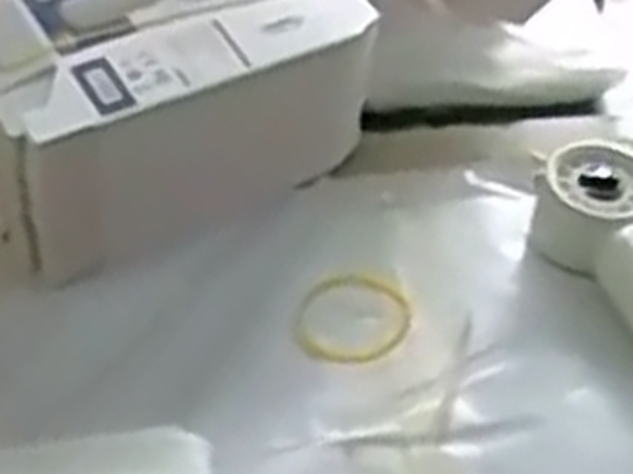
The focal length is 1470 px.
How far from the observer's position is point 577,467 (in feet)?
1.765

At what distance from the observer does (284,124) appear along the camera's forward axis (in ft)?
2.142

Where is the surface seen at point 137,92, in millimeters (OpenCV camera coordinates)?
(-71, -57, 584)

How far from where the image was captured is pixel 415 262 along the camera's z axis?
2.047ft

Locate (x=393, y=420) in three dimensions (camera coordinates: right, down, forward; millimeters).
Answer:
(29, 70, 558)

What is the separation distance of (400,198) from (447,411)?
13.0 centimetres

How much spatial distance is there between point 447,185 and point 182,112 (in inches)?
4.91

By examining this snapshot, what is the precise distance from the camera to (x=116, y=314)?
0.605m

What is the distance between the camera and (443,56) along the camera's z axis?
2.371 feet

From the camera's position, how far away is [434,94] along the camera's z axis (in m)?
0.724

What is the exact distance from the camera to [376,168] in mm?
671

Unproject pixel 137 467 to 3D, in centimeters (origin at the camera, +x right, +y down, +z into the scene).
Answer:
(-6.7, 8.6, 54.0)

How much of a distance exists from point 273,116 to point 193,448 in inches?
6.61

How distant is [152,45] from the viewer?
0.600 metres

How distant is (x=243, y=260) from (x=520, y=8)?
199mm

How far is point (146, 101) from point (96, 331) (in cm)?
9.5

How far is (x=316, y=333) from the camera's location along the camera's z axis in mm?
595
